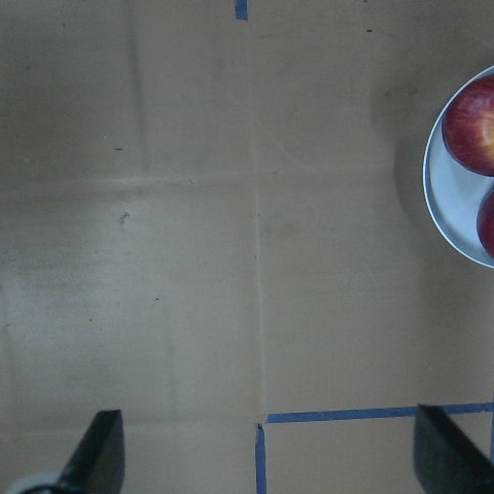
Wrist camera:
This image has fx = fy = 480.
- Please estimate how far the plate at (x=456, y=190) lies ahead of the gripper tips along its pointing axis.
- 278 millimeters
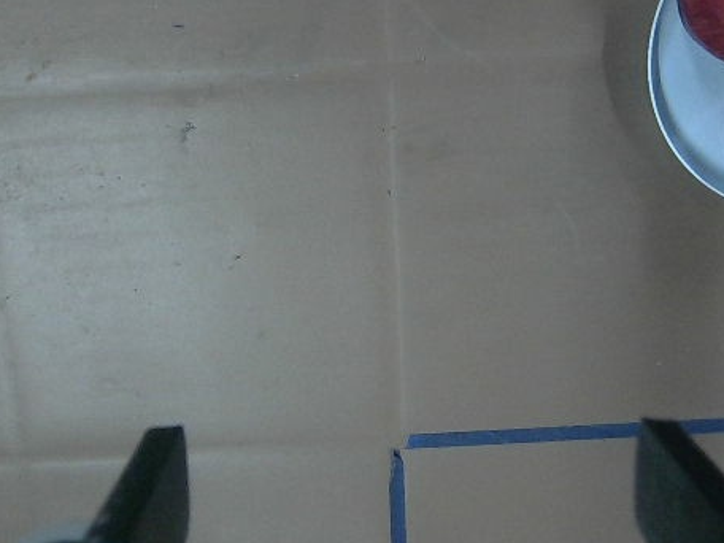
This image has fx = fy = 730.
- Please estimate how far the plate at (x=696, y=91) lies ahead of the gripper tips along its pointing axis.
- 278 millimeters
